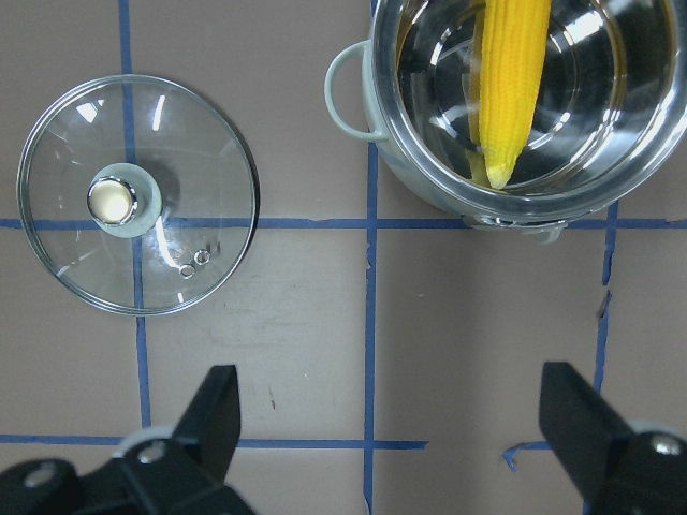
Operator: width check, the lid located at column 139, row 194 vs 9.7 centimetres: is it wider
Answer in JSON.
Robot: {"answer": true}
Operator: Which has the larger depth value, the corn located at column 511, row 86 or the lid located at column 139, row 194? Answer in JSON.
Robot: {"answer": "lid"}
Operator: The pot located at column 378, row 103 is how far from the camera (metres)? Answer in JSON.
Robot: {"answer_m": 0.339}
